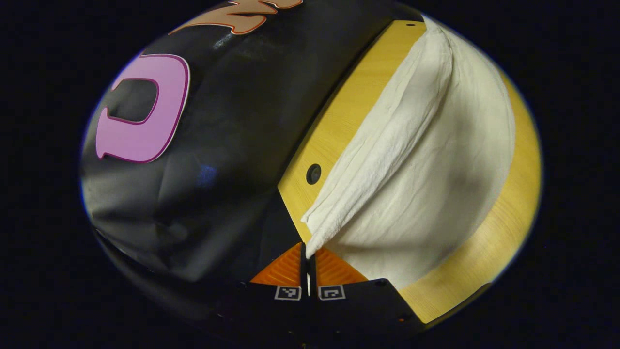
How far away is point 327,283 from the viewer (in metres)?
0.073

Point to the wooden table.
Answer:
[334, 126]

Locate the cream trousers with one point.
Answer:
[426,174]

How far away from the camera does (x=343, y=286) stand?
0.062m

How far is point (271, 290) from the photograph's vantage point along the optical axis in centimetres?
5.8

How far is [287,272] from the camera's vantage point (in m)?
0.086
